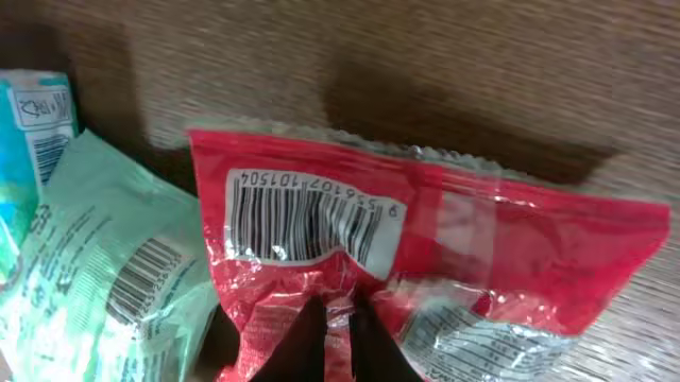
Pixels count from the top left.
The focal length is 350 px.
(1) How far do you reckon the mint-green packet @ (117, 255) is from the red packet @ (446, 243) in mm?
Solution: The Euclidean distance from the mint-green packet @ (117, 255) to the red packet @ (446, 243) measures 97 mm.
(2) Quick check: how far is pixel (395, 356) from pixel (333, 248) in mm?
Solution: The 3D distance between pixel (395, 356) and pixel (333, 248) comes to 30 mm.
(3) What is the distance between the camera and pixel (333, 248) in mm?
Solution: Pixel (333, 248) sits 86 mm from the camera.
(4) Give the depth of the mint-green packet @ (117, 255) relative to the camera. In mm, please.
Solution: From where the picture was taken, the mint-green packet @ (117, 255) is about 105 mm away.
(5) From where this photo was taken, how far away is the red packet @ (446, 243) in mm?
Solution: The red packet @ (446, 243) is at a depth of 86 mm.
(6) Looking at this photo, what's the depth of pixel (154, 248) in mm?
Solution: From the viewpoint of this photo, pixel (154, 248) is 105 mm away.
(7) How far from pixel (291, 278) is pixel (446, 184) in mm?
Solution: Between pixel (446, 184) and pixel (291, 278), the distance is 46 mm.
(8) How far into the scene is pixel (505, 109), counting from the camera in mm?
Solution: The estimated depth of pixel (505, 109) from the camera is 92 mm.
